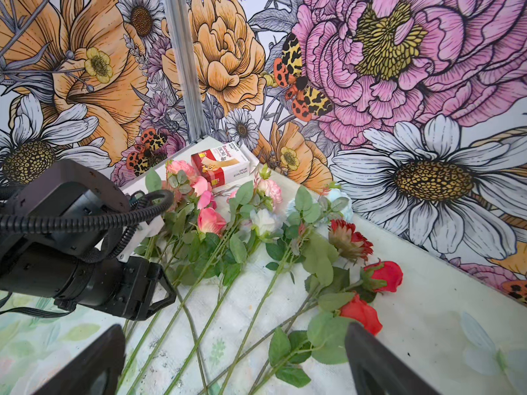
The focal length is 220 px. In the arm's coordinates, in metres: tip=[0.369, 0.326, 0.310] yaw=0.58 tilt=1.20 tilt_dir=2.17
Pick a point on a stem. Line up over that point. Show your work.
Stem: at (236, 359)
Where the gripper would land: (247, 394)
Offset right in the picture ≈ -0.016 m
Offset up in the picture ≈ 0.036 m
Picture right, in the arm's axes = (cos(yaw), sin(yaw)) = (cos(0.58), sin(0.58)) = (0.836, 0.548)
Picture up, in the arm's axes = (-sin(yaw), cos(yaw)) = (-0.548, 0.836)
Move = offset right × picture right + offset up × picture up = -0.016 × (0.836, 0.548) + 0.036 × (-0.548, 0.836) = (-0.033, 0.021) m
Goal = tip + move = (0.369, 0.326) + (-0.033, 0.021) = (0.336, 0.347) m
Length of the move = √((-0.033)² + 0.021²) = 0.039 m
Already lined up (within 0.02 m)? 0.039 ≥ 0.02, so no
